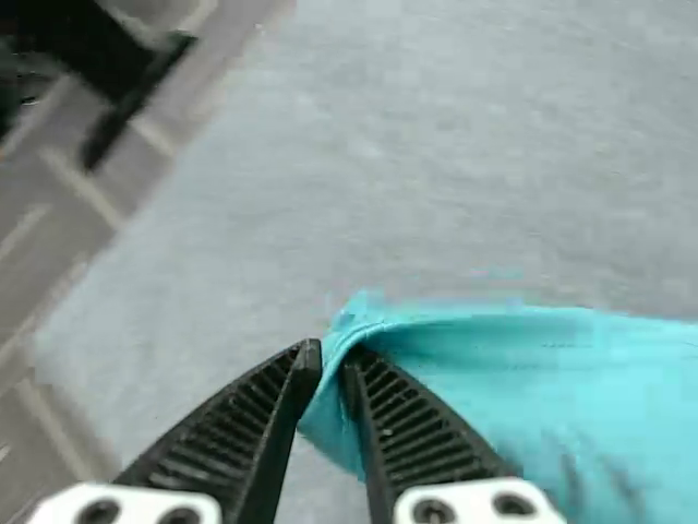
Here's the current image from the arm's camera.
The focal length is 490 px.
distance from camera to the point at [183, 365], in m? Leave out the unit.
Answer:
0.360
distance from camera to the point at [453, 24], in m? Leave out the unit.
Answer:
0.362
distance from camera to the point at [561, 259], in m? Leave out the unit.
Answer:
0.308
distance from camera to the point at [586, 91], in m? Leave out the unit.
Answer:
0.327
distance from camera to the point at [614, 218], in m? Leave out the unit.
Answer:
0.305
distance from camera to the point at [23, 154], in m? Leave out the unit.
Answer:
1.461
